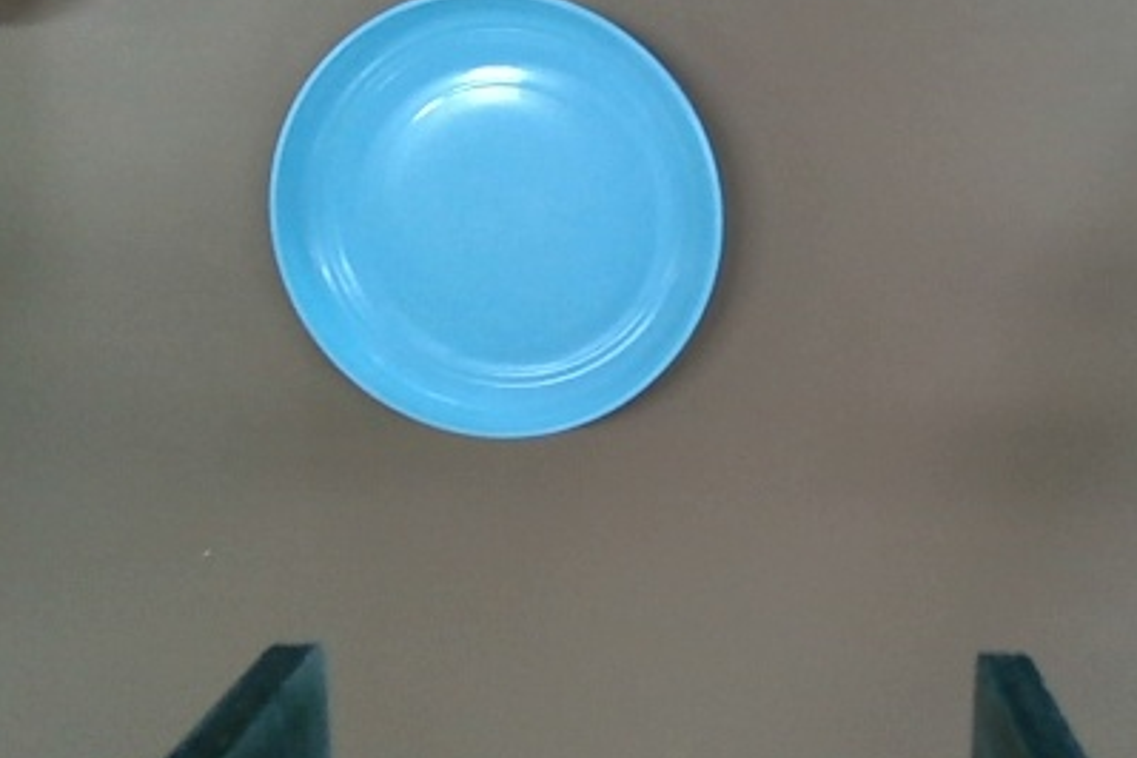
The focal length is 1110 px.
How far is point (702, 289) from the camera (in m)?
0.49
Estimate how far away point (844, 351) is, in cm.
51.5
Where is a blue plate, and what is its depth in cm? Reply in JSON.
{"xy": [494, 180], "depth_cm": 50.0}
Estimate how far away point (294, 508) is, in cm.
53.7
